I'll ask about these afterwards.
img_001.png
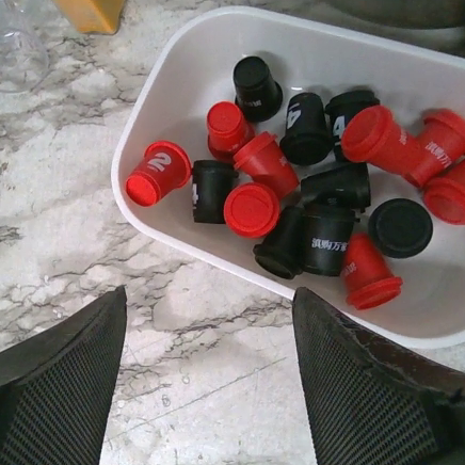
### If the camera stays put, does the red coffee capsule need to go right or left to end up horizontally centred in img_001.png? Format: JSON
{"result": "left"}

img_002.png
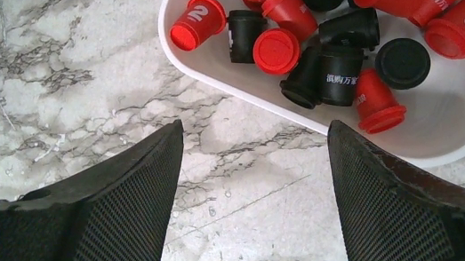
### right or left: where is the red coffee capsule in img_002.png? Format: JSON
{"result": "right"}

